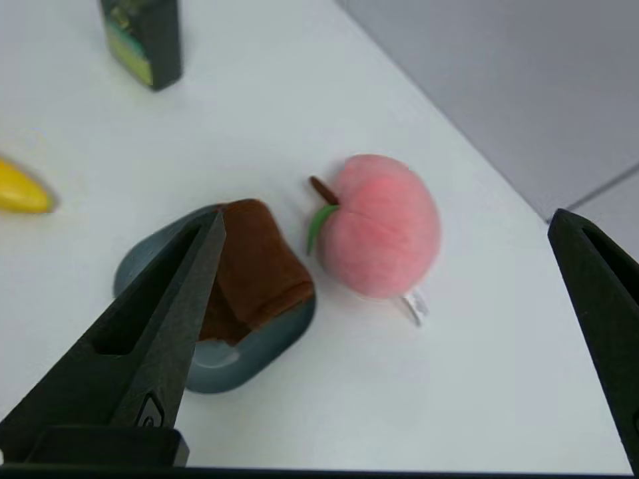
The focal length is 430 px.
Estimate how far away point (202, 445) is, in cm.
30.7
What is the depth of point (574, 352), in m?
0.443
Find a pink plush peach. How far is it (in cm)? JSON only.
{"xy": [379, 237], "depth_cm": 32.7}
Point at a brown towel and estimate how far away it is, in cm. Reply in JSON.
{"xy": [263, 281], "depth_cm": 29.2}
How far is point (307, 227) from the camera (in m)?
0.402
